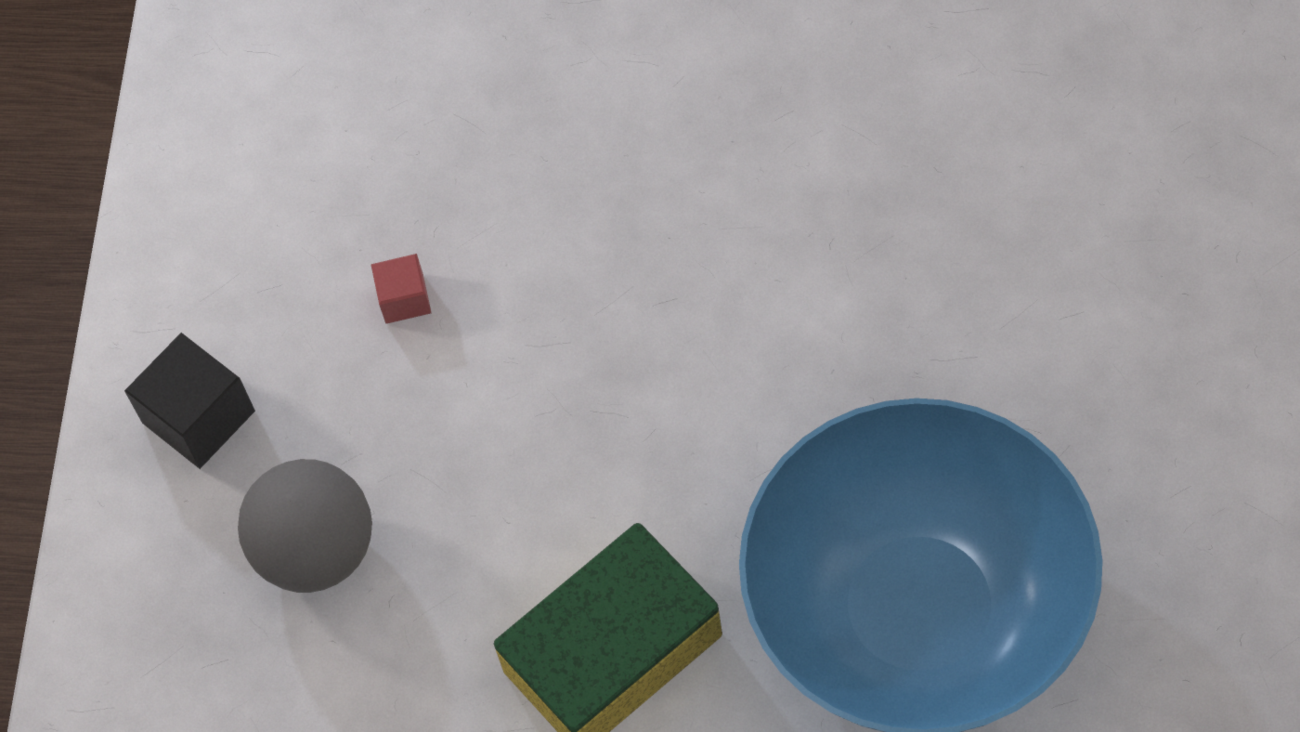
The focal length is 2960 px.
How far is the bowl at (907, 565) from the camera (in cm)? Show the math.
Real size ≈ 17.3 cm
Endpoints: (739, 565), (1101, 565)
Size in pixels = 1101 - 739 = 362 px
Distance = focal length * real size / size in pixels = 2960 * 17.3 / 362 = 141.5 cm
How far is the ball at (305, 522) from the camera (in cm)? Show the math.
Real size ≈ 6.6 cm
Endpoints: (305, 459), (305, 592)
Size in pixels = 592 - 459 = 133 px
Distance = focal length * real size / size in pixels = 2960 * 6.6 / 133 = 146.9 cm
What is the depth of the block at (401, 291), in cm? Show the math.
Real size ≈ 3.2 cm
Endpoints: (394, 259), (407, 318)
Size in pixels = sqrt((407 - 394)^2 + (318 - 259)^2) = 60 px
Distance = focal length * real size / size in pixels = 2960 * 3.2 / 60 = 157.9 cm
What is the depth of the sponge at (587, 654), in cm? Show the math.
Real size ≈ 9.8 cm
Endpoints: (532, 702), (686, 571)
Size in pixels = sqrt((686 - 532)^2 + (702 - 571)^2) = 202 px
Distance = focal length * real size / size in pixels = 2960 * 9.8 / 202 = 143.6 cm
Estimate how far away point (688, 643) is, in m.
1.44
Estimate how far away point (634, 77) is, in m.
1.62
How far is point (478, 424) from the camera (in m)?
1.53
